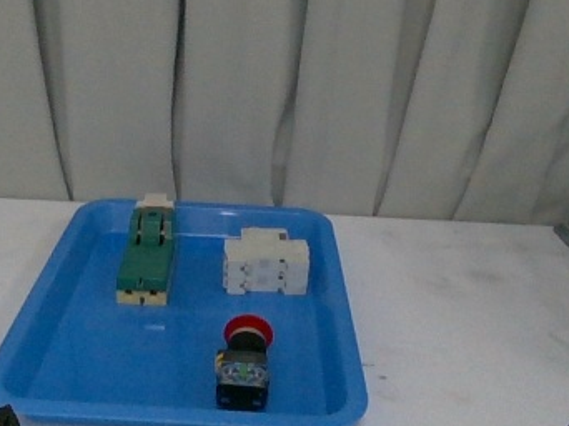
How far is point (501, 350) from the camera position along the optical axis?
56.7 cm

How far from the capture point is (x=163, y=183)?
2.384 feet

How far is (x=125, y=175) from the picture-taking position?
2.359 feet

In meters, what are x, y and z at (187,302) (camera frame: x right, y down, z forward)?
(-0.087, 0.080, 0.587)

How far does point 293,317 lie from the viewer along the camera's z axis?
576 millimetres

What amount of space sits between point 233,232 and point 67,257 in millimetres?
185

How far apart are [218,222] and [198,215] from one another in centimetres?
2.2

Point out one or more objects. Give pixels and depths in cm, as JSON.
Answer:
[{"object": "blue tray", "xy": [89, 366], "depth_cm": 49.5}]

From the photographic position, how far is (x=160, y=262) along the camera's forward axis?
1.919 ft

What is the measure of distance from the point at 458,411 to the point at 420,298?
153 millimetres

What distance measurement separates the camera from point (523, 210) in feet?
2.48

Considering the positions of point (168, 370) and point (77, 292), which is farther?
point (77, 292)

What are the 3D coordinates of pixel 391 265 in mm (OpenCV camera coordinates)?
(107, 54, 684)

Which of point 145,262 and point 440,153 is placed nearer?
point 145,262

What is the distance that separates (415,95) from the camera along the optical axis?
688 millimetres

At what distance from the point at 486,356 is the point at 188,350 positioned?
245mm

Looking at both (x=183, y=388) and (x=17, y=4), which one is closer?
(x=183, y=388)

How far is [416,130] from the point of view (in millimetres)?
708
